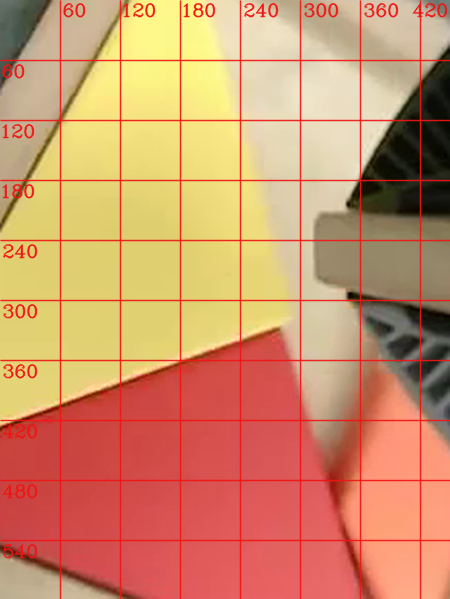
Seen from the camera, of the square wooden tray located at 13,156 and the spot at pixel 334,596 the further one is the spot at pixel 334,596.
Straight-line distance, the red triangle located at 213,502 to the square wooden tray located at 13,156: 6.5 centimeters.
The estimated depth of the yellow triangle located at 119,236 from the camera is 14.8 centimeters.
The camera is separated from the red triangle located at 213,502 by 15.8 centimeters.
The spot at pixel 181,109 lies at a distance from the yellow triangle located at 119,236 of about 2.3 centimeters.
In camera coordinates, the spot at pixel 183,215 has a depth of 15.0 centimeters.
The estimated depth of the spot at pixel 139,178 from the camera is 14.8 centimeters.
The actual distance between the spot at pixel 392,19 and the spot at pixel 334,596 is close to 10.0 centimeters.
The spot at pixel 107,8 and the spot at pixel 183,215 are 3.5 centimeters apart.
